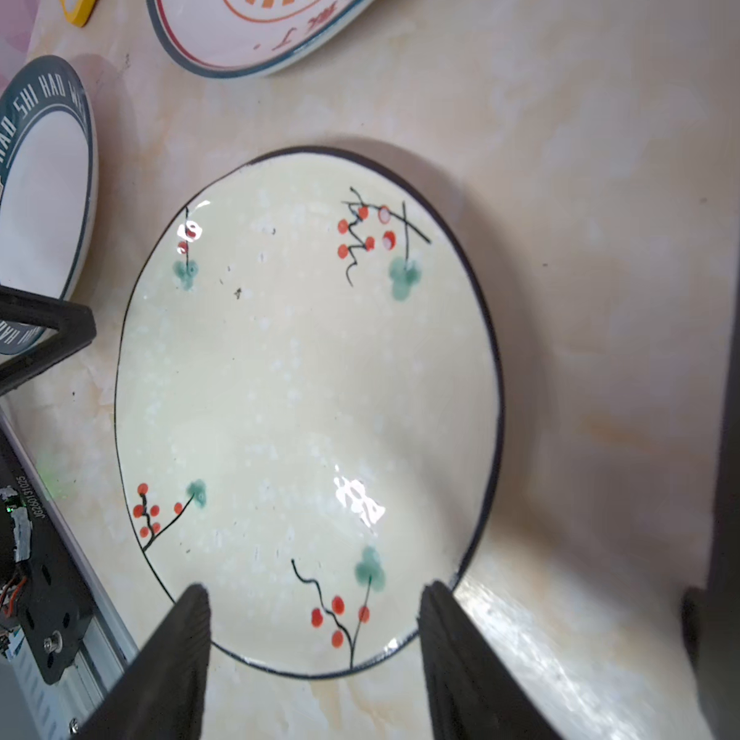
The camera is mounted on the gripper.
1. I need the distance from the fingertips to the cream floral plate near x=308, y=420.
A: 4.1 cm B: 2.1 cm C: 8.0 cm
C
